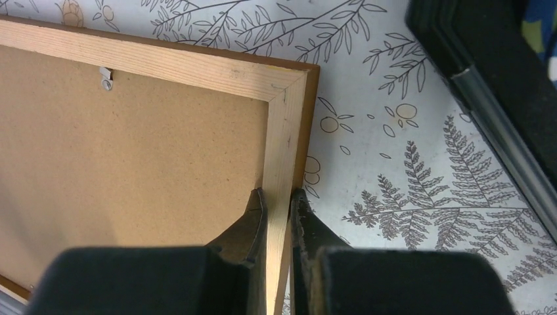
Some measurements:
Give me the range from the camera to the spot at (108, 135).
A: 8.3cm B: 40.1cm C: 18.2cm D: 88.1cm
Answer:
C: 18.2cm
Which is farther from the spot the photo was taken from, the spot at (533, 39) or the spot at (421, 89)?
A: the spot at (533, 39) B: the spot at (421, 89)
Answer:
B: the spot at (421, 89)
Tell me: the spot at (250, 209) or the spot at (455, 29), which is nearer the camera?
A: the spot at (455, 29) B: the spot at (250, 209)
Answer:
A: the spot at (455, 29)
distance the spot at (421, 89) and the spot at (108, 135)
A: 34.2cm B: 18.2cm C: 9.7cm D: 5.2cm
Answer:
B: 18.2cm
